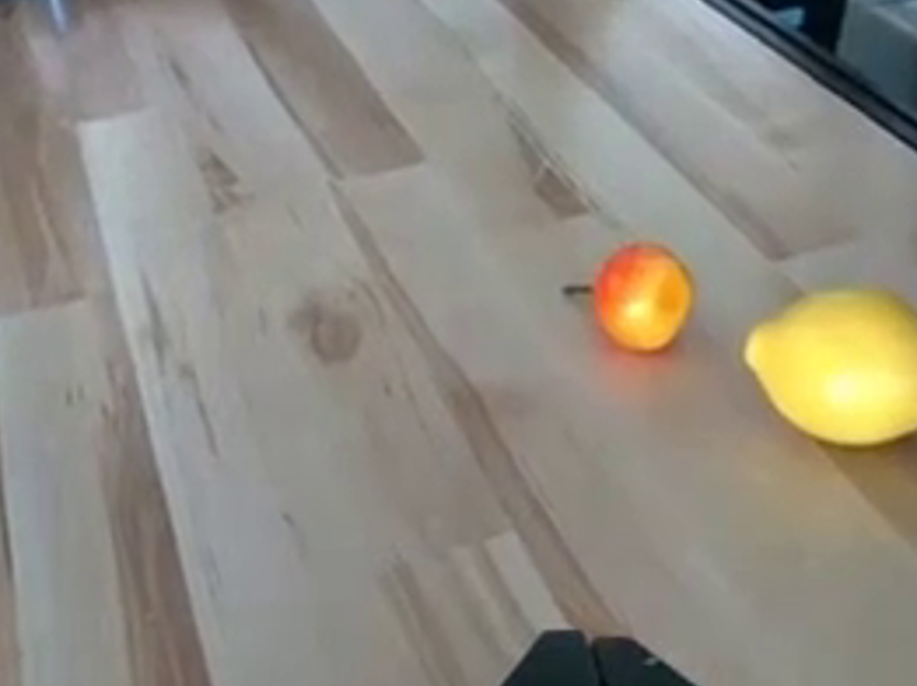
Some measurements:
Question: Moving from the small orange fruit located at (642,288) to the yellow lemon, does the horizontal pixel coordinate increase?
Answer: yes

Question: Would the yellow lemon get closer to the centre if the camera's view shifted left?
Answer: no

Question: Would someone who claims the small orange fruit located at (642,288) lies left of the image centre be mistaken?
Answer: yes

